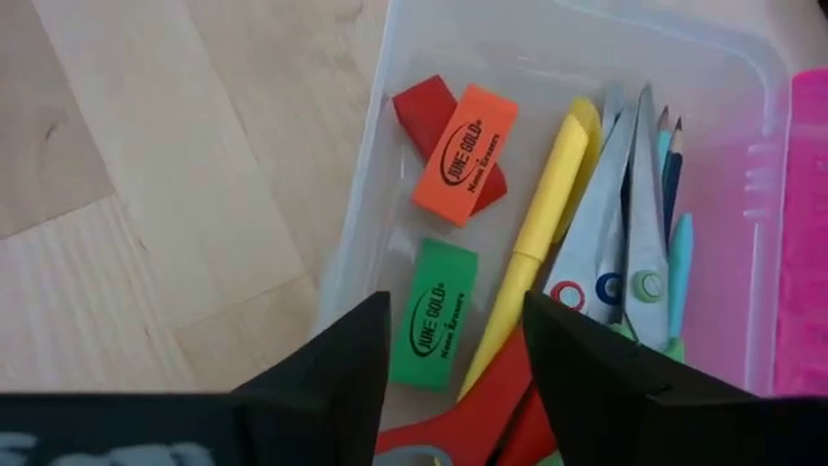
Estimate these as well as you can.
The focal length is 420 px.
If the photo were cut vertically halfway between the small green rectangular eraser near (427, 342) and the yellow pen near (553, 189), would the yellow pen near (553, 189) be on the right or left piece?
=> right
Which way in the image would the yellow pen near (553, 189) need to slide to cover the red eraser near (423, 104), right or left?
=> left
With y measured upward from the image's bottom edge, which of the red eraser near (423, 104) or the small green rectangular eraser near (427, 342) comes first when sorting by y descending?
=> the red eraser
